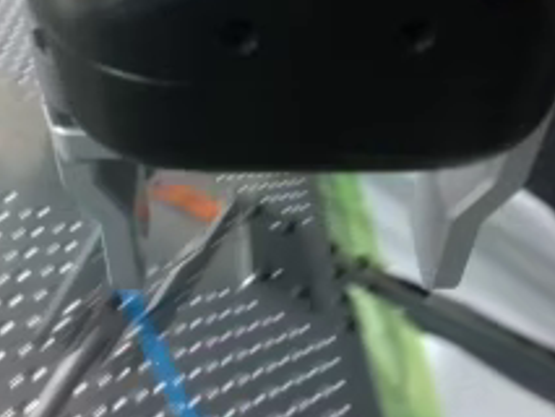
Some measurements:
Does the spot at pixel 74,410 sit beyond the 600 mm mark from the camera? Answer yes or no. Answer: no
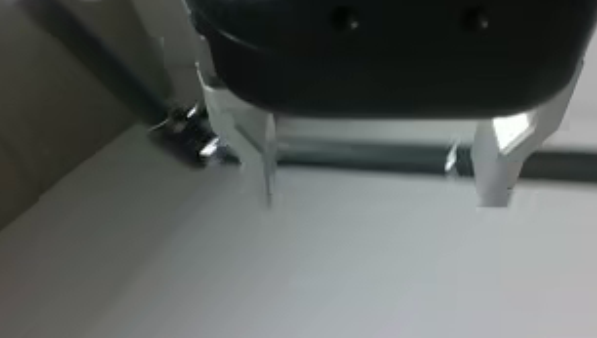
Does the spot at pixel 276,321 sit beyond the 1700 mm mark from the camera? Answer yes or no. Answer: no
